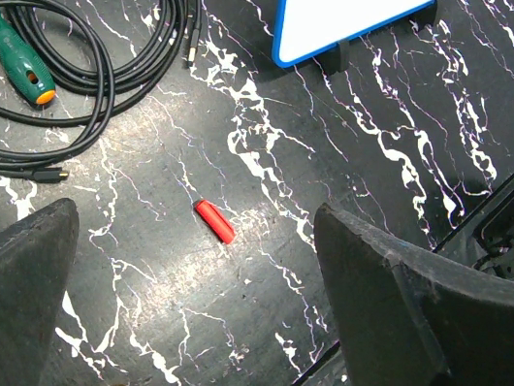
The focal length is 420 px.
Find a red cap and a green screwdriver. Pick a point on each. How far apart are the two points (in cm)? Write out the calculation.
Red cap: at (214, 222), depth ≈ 35.6 cm
Green screwdriver: at (18, 66), depth ≈ 31.2 cm
Offset in the image plane ≈ 19.2 cm
Depth offset = 35.6 − 31.2 = 4.4 cm
Total distance = √(offset in the image plane² + depth offset²) = √(19.2² + 4.4²) = 19.7 cm
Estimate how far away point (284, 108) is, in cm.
40.7
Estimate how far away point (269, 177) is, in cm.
38.8
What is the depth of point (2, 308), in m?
0.093
